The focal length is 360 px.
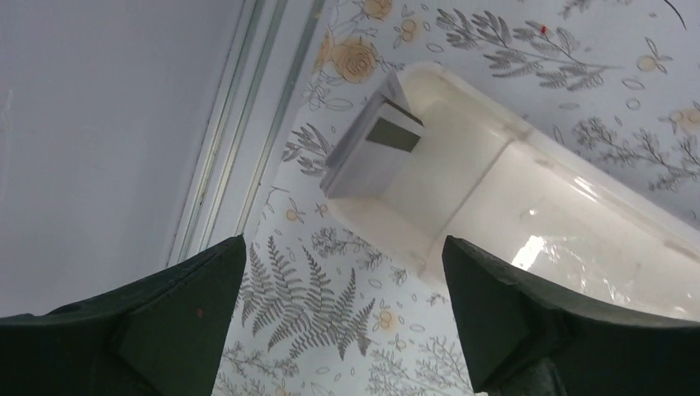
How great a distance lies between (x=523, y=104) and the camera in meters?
0.220

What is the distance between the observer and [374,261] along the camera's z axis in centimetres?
26.4

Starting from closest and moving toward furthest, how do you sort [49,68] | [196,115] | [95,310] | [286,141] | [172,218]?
[95,310], [49,68], [286,141], [196,115], [172,218]

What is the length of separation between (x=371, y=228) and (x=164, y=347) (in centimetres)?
18.7

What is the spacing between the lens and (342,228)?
0.879 feet

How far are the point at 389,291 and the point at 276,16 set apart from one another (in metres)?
0.228

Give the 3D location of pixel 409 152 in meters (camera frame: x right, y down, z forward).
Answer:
(0.039, -0.033, 0.238)

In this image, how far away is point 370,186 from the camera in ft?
0.730

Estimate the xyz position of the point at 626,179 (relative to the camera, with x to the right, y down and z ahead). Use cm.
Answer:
(16.4, -1.3, 20.9)

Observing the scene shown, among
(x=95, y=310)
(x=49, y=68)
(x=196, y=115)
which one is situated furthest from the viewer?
(x=196, y=115)

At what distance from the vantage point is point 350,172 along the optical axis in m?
0.179

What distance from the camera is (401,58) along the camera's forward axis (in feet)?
0.777

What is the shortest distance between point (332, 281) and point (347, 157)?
0.139 meters

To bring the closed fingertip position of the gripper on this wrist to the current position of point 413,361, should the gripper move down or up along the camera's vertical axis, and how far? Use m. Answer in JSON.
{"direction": "down", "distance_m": 0.102}

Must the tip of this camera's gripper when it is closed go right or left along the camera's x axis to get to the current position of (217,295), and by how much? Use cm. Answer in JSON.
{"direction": "left", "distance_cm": 4.2}

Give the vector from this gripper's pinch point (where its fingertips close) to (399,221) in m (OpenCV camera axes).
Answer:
(0.036, -0.005, 0.104)

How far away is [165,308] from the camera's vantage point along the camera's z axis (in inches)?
3.28

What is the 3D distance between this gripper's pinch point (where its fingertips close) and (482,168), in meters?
0.125

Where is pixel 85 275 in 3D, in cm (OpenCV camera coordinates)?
(-21.9, 6.0, 28.8)

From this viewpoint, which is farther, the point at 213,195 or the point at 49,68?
the point at 213,195

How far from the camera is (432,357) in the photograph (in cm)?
26.2

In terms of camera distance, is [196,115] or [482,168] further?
[196,115]

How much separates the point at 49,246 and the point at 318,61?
231mm

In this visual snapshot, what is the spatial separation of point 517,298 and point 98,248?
0.321 meters

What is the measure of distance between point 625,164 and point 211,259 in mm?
232

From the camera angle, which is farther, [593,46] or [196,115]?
[196,115]

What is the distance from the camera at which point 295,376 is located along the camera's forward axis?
300mm
